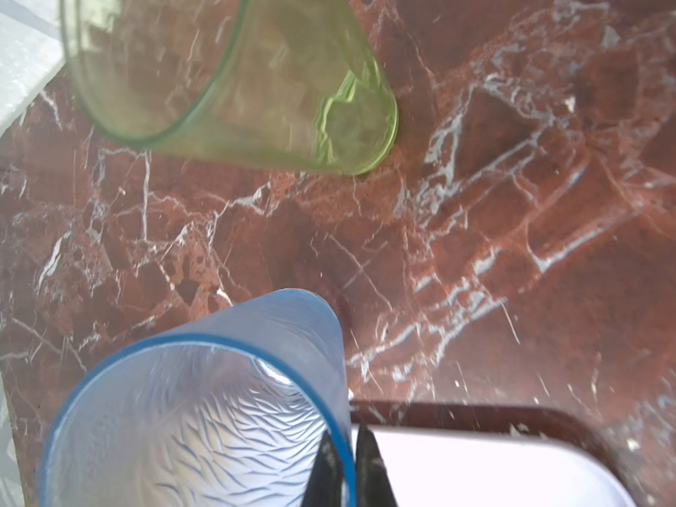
Input: Measure how far the spot at pixel (65, 377) and the spot at pixel (332, 192) are from each other. (Unit: centimeters)
Output: 43.0 centimeters
Input: Measure how far the spot at pixel (630, 299) and the spot at pixel (195, 283) are from each other. (Unit: centimeters)
Output: 30.0 centimeters
Input: Measure how far the spot at pixel (517, 327) and the spot at pixel (520, 221) are from each other. (Unit: centimeters)
Output: 5.4 centimeters
Input: So how far away from us is the spot at pixel (195, 283) in this picture, in centimeters?
Output: 29.1 centimeters
Input: How far is the spot at pixel (630, 299) from where the picture was taken, in centimeters?
Output: 15.1 centimeters
Input: Determine whether the spot at pixel (398, 463) is located at a distance greater than 46 centimeters from the camera.
Output: No
Input: Estimate how far from the lens the spot at pixel (65, 377) is. (Unit: centimeters)
Output: 41.2 centimeters
Input: the depth at the spot at pixel (332, 192), in centimeters?
Output: 22.2 centimeters
